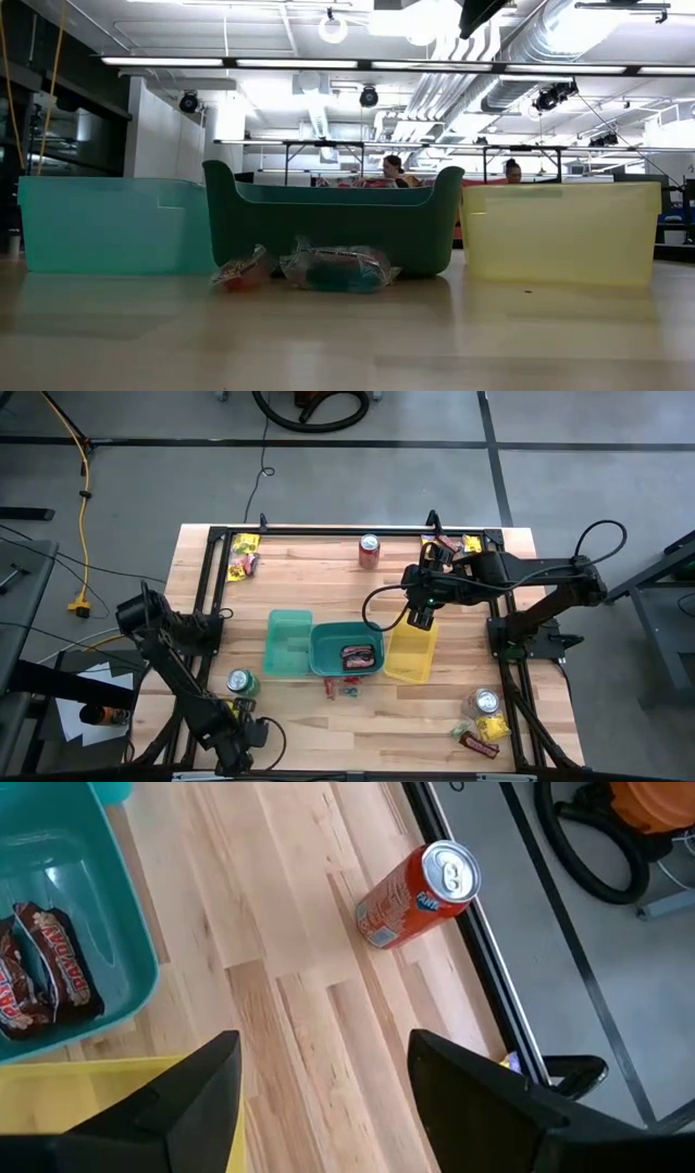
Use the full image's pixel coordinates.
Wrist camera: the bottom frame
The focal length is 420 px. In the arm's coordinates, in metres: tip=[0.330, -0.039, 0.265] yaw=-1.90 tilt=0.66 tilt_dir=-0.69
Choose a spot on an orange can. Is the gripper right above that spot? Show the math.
Orange can: at (418, 896)
Where the gripper would land: (219, 1072)
Offset right in the image: about 0.143 m
Offset up in the image: about 0.139 m
Image right, in the arm's axes = (cos(yaw), sin(yaw)) = (cos(-1.90), sin(-1.90)) = (-0.323, -0.946)
Image up, in the arm's axes = (-sin(yaw), cos(yaw)) = (0.946, -0.323)
Move = offset right * image right + offset up * image up = 0.143 * (-0.323, -0.946) + 0.139 * (0.946, -0.323) = (0.085, -0.180) m
Goal = tip + move = (0.330, -0.039) + (0.085, -0.180) = (0.415, -0.219) m
Length of the move = sqrt(0.085^2 + (-0.180)^2) = 0.199 m
Lined up (within 0.02 m)? 0.199 >= 0.02, so no
